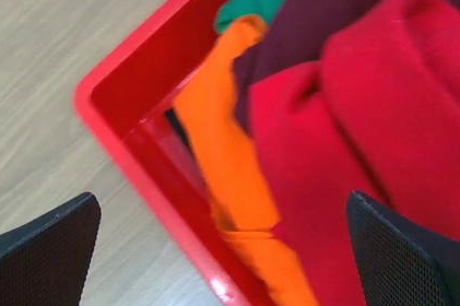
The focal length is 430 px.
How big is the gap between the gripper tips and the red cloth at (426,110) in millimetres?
Close to 85 millimetres.
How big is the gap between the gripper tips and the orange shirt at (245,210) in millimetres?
Close to 134 millimetres.
